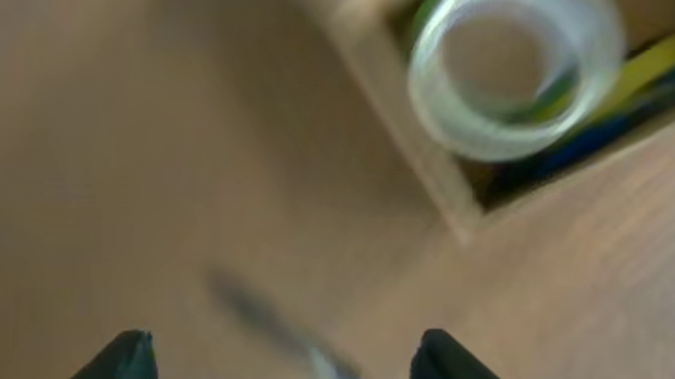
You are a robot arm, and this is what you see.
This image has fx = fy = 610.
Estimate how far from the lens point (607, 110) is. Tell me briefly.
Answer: From where the picture was taken, point (607, 110) is about 355 mm away.
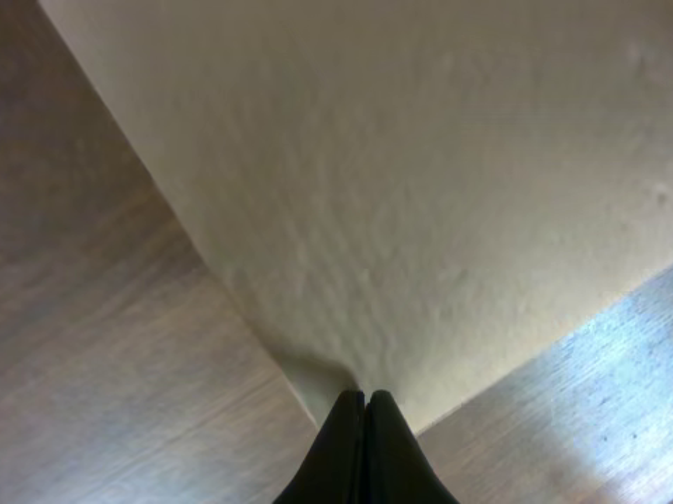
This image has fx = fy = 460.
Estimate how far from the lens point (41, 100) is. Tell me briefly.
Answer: From where the picture was taken, point (41, 100) is about 171 mm away.
